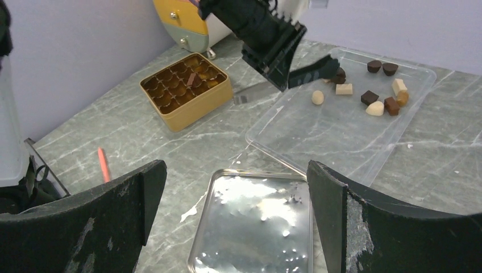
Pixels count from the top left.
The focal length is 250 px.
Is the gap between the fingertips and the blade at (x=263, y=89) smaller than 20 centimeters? No
